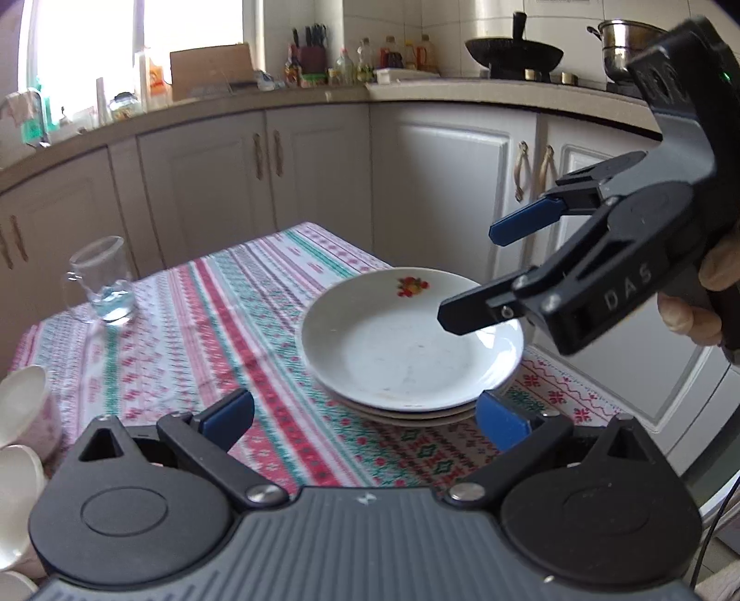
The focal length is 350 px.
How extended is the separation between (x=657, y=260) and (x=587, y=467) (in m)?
0.080

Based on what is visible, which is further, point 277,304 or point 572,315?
point 277,304

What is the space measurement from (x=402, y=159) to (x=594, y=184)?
944mm

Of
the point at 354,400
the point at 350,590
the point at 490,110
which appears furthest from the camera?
the point at 490,110

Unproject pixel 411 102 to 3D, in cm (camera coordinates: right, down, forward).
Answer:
(13.4, -61.7, 87.9)

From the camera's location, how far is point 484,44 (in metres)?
0.725

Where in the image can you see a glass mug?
(104, 282)

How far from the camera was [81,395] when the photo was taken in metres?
0.265

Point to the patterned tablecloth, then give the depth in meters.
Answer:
[222, 324], 0.367 meters

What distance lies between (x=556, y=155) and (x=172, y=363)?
78.5cm

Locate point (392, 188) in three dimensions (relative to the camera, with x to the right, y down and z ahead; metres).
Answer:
(0.091, -0.416, 1.110)

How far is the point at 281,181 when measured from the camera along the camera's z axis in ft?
3.314

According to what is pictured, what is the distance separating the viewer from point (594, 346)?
0.696 meters

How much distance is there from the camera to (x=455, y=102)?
749 millimetres

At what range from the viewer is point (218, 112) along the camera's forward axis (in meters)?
0.764

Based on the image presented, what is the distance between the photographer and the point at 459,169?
2.764 feet

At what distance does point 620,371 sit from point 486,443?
666 mm

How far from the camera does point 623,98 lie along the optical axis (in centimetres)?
39.3

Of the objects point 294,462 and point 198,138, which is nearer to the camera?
point 294,462
